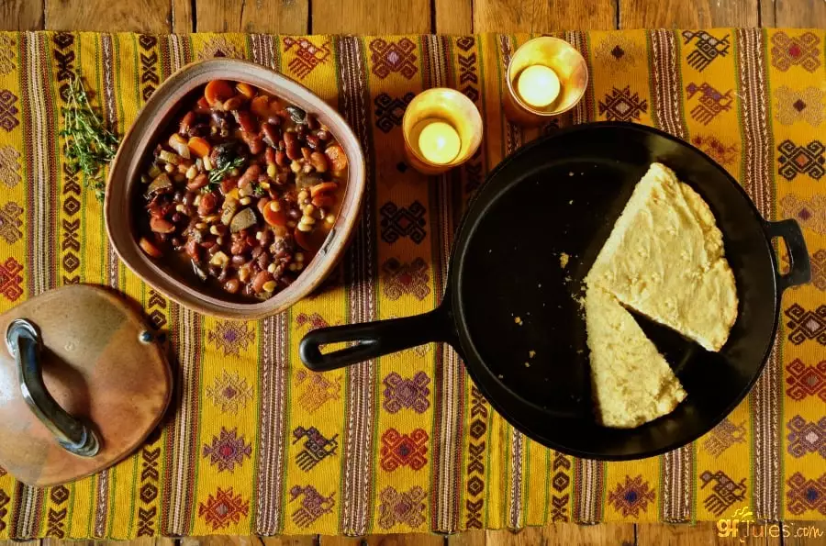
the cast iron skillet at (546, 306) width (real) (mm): 278
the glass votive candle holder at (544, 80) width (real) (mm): 68
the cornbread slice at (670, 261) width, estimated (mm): 120
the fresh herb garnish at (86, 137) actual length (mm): 108
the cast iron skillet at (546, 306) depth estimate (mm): 691
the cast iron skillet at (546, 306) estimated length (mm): 433
